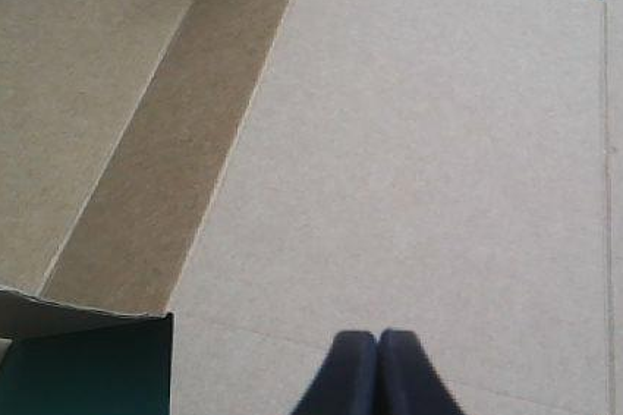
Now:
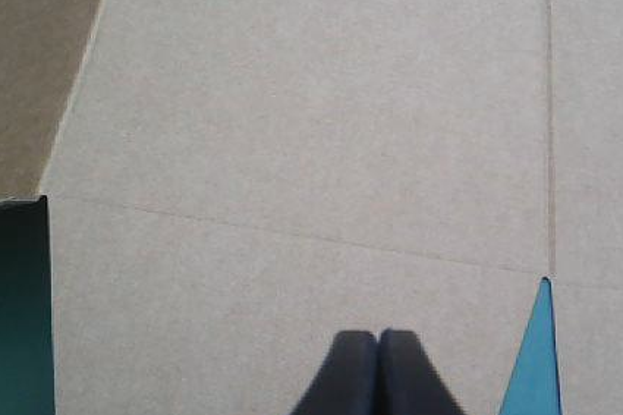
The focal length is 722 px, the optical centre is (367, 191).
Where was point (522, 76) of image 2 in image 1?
[584, 234]
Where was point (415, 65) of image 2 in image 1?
[487, 218]
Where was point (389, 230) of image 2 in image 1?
[461, 366]
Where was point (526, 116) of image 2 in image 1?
[588, 270]
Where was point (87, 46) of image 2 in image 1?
[214, 188]
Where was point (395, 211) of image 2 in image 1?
[466, 348]
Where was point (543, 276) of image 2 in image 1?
out of view
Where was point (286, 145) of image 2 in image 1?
[371, 282]
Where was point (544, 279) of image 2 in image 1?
out of view
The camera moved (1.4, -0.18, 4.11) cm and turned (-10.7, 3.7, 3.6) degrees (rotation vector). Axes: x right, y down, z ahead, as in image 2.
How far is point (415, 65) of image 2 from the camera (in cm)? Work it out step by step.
Same point in image 1: (487, 218)
Lens distortion: small
Without the rotation = (487, 218) rotated by (10.7, -3.7, -3.6) degrees = (438, 77)
Shift in x = 438 - 415 = 23 px
Pixels from centre = 438 - 367 = 71 px
Depth = (focal length × move right - pixels from centre × move ahead) / shift = (722 × 1.4 - 71 × 4.11) / 23 = (1010.8 - 291.81) / 23 = 718.99 / 23 = 31.3 cm
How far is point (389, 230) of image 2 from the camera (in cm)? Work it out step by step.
Same point in image 1: (461, 366)
Lens distortion: small
Without the rotation = (461, 366) rotated by (10.7, -3.7, -3.6) degrees = (418, 223)
Shift in x = 418 - 389 = 29 px
Pixels from centre = 418 - 367 = 51 px
Depth = (focal length × move right - pixels from centre × move ahead) / shift = (722 × 1.4 - 51 × 4.11) / 29 = (1010.8 - 209.61) / 29 = 801.19 / 29 = 27.6 cm
